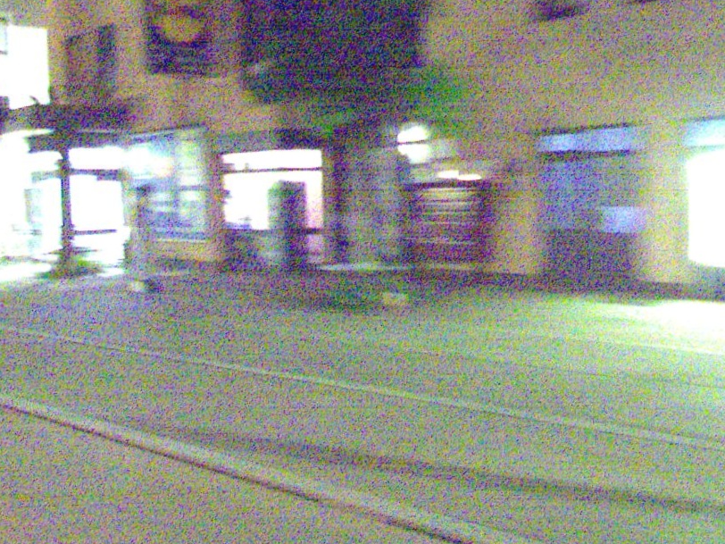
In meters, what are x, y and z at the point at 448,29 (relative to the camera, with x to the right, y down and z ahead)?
(1.54, -4.19, 15.52)

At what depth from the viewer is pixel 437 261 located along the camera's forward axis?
16232 mm

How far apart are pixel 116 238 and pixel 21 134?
375cm

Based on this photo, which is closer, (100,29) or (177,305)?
(177,305)

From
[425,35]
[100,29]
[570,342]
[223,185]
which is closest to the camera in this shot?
[570,342]

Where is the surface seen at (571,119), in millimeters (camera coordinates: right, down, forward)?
(3300, -2321, 13649)

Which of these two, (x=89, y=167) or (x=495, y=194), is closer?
(x=495, y=194)

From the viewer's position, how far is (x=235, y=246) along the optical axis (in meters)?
20.0

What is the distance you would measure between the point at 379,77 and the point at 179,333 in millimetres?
4501

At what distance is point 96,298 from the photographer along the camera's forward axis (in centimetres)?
1532

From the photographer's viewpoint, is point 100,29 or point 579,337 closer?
point 579,337

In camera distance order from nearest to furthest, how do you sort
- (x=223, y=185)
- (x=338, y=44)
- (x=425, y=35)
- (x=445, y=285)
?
1. (x=338, y=44)
2. (x=445, y=285)
3. (x=425, y=35)
4. (x=223, y=185)

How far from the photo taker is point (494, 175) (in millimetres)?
15000

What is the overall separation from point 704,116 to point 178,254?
12.7 metres

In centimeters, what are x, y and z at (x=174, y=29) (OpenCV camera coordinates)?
(-379, -479, 1831)

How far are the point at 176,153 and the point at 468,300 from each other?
1007 cm

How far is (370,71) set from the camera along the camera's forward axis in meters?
12.3

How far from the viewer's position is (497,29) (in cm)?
1465

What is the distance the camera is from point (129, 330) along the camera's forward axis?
1140 centimetres

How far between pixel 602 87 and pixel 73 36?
1642 cm

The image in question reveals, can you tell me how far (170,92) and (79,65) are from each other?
15.6 ft

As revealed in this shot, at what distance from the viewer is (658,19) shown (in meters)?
12.3

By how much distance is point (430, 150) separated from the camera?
19.7 meters
